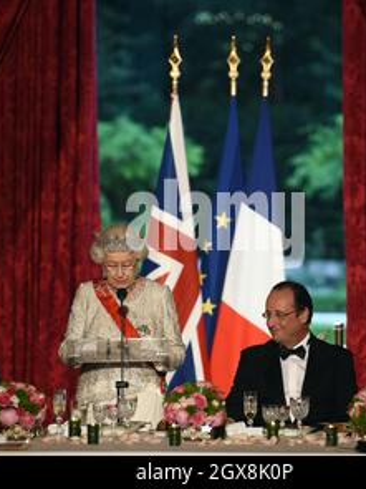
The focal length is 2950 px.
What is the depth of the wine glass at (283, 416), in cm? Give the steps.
Opposite edges: (282, 404), (284, 427)
Actual size ≈ 9.8 cm
Size in pixels = √((284 − 282)² + (427 − 404)²) = 23 px
Distance from the camera = focal length × actual size / size in pixels = 2950 × 9.8 / 23 = 1257.0 cm
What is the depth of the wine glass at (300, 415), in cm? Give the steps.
Opposite edges: (307, 398), (298, 431)
Actual size ≈ 15.1 cm
Size in pixels = √((307 − 298)² + (431 − 398)²) = 34 px
Distance from the camera = focal length × actual size / size in pixels = 2950 × 15.1 / 34 = 1310.1 cm
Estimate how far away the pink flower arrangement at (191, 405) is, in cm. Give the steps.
Opposite edges: (164, 405), (225, 405)
Actual size ≈ 26.9 cm
Size in pixels = 225 − 164 = 61 px
Distance from the camera = focal length × actual size / size in pixels = 2950 × 26.9 / 61 = 1300.9 cm
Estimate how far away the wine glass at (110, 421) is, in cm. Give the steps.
Opposite edges: (111, 403), (109, 435)
Actual size ≈ 13.9 cm
Size in pixels = √((111 − 109)² + (435 − 403)²) = 32 px
Distance from the camera = focal length × actual size / size in pixels = 2950 × 13.9 / 32 = 1281.4 cm
